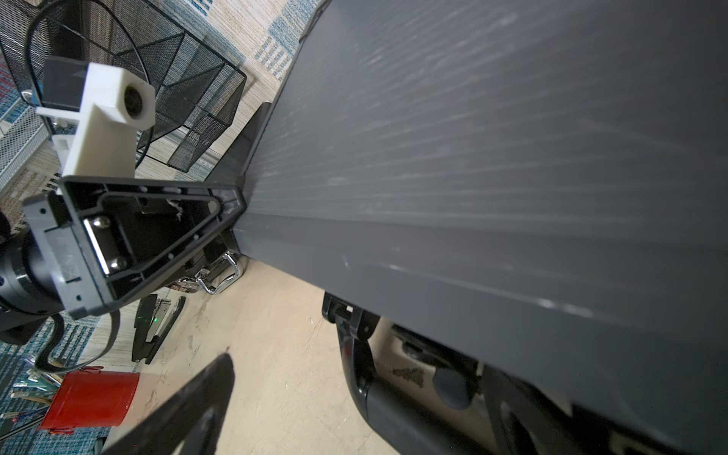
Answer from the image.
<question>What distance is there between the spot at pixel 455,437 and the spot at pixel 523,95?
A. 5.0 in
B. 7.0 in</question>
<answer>A</answer>
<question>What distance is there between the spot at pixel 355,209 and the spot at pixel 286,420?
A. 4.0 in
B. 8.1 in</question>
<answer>B</answer>
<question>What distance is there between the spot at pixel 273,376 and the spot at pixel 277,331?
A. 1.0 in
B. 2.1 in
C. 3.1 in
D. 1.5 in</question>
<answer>D</answer>
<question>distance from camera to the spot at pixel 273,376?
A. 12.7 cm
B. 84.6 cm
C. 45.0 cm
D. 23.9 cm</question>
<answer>D</answer>
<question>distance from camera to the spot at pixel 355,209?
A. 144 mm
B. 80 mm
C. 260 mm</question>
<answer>B</answer>
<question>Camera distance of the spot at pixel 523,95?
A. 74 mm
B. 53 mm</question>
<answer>B</answer>
